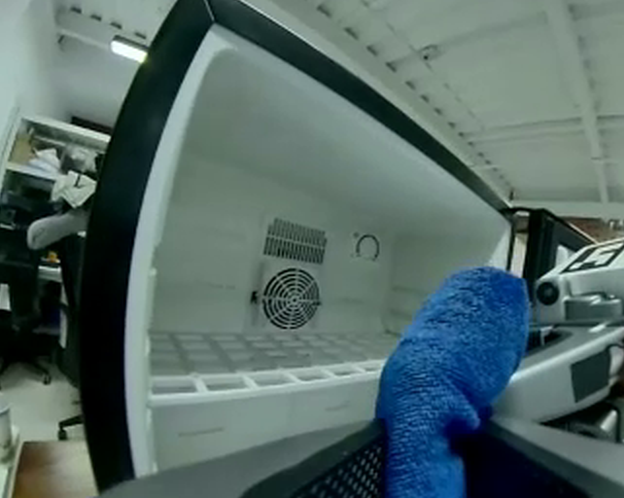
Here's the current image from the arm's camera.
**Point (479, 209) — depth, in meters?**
Approximately 0.302 meters.

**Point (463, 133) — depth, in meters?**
Approximately 2.921 meters.

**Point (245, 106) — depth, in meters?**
Approximately 0.190 meters.

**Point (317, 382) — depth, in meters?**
Approximately 0.227 meters.

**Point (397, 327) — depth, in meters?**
Approximately 0.455 meters.

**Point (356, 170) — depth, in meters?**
Approximately 0.271 meters.

